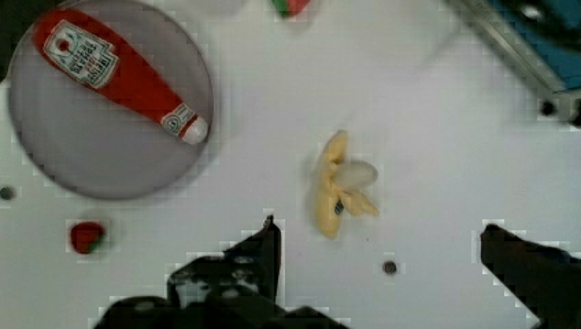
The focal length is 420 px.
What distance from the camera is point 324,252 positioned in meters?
0.53

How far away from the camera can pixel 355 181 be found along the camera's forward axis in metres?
0.51

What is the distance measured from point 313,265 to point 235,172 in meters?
0.15

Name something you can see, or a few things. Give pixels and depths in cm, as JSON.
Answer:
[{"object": "pale yellow banana", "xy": [337, 189], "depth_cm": 51.3}]

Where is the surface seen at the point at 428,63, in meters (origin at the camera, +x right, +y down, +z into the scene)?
(0.169, -0.124, 0.544)

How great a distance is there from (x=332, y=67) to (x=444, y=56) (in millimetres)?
145

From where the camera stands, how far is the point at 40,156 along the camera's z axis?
0.52 metres

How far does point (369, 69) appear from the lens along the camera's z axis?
544mm

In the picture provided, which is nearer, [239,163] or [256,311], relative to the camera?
[256,311]

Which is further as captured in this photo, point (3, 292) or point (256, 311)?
point (3, 292)

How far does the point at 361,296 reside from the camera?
0.52 m

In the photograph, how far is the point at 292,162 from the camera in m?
0.54

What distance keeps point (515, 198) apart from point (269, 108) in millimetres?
328

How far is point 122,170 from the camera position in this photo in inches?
20.48

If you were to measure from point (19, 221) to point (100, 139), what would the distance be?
0.496ft

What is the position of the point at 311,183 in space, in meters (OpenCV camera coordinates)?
(0.019, 0.029, 0.534)

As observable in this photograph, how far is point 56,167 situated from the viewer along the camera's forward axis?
1.702 ft

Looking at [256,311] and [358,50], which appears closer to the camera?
[256,311]
